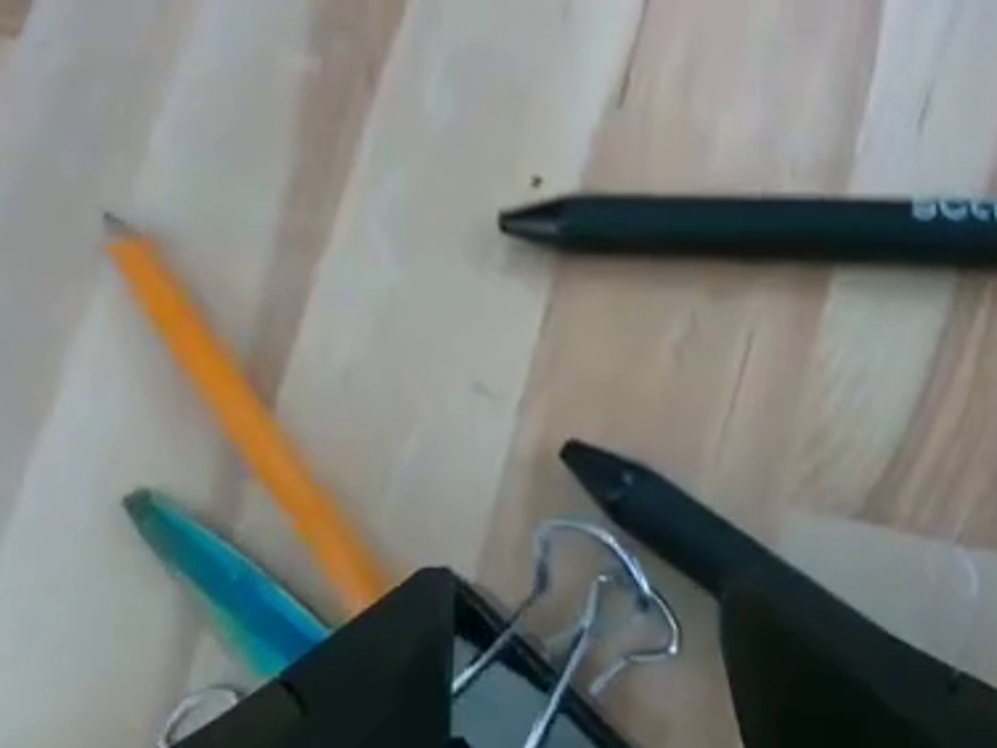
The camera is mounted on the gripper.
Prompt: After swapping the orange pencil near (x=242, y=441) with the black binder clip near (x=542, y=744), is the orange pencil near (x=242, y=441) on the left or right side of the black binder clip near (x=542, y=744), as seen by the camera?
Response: right

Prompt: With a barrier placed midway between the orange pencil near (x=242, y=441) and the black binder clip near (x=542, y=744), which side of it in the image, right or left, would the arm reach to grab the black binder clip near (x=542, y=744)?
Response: right

